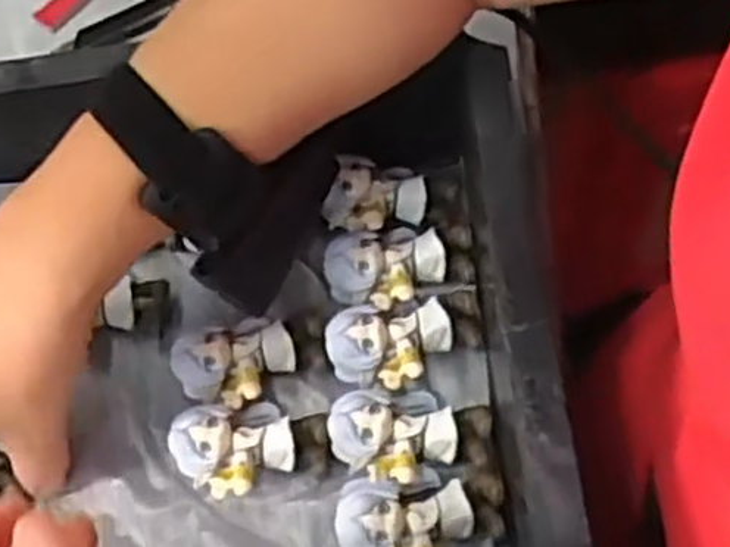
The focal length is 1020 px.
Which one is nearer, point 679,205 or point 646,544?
point 679,205

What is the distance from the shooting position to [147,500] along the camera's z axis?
1.369 ft

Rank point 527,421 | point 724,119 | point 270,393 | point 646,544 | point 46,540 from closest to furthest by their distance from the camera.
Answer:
1. point 46,540
2. point 724,119
3. point 527,421
4. point 646,544
5. point 270,393

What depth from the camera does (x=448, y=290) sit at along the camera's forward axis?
0.440m

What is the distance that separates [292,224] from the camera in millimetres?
399

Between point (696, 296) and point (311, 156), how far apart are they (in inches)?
6.30

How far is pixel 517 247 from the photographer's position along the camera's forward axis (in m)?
0.349

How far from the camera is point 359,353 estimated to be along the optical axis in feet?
1.357

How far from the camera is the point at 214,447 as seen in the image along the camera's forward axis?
40.4 cm

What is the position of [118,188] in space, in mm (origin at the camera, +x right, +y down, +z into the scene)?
(-82, -28, 342)

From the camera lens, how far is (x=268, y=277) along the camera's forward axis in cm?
40.2

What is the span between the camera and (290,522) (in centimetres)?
40.6

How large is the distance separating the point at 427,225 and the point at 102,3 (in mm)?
228

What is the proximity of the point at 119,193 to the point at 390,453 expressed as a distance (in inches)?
5.74

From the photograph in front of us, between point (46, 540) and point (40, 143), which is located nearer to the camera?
point (46, 540)

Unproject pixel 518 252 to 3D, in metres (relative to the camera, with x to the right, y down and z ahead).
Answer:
(0.052, -0.007, 0.349)

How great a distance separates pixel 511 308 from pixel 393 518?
0.093 meters

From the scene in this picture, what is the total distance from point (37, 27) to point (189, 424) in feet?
0.841

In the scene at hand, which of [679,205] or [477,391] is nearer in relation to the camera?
[679,205]

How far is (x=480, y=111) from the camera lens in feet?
1.250

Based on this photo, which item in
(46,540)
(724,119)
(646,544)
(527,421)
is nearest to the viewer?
(46,540)

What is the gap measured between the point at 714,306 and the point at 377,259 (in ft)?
0.573

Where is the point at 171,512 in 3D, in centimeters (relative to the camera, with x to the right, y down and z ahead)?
(-7.8, 9.7, 41.4)
